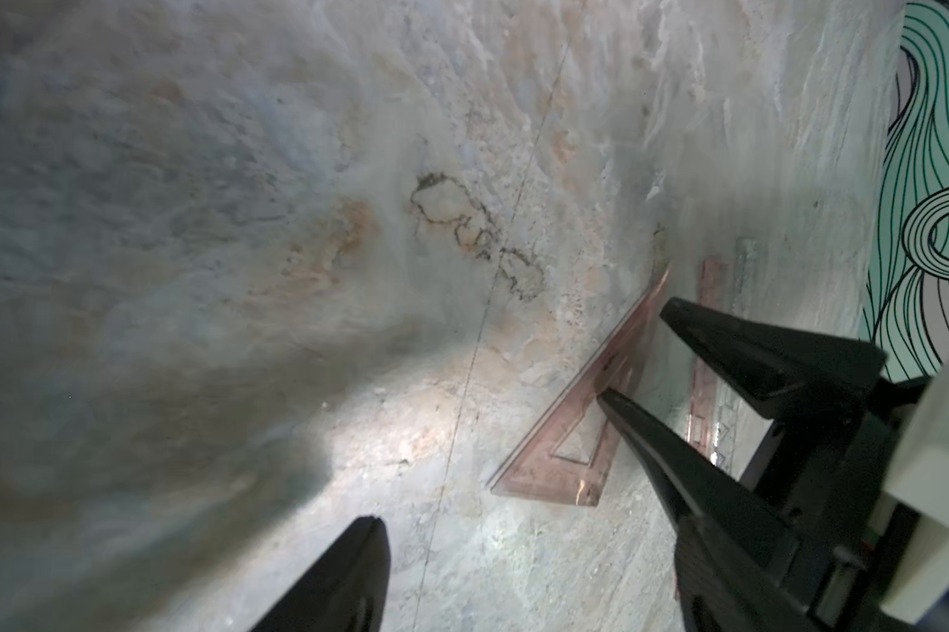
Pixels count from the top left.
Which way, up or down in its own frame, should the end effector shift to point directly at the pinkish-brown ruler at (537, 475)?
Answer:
Down
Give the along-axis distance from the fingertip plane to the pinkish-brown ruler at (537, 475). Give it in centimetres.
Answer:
5 cm
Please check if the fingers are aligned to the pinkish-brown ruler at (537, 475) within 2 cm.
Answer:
No
